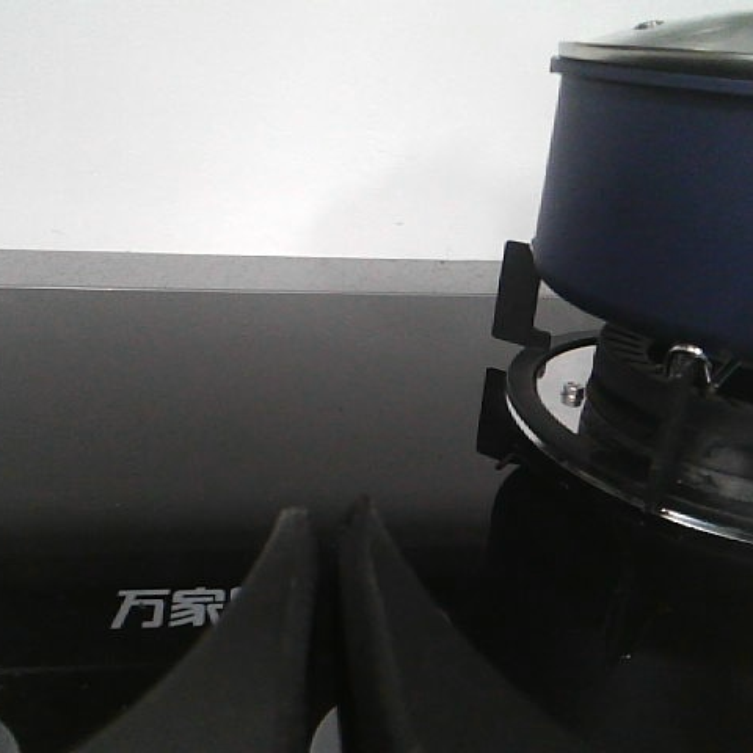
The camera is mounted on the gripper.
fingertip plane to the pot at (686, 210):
5.5 inches
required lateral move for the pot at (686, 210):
right
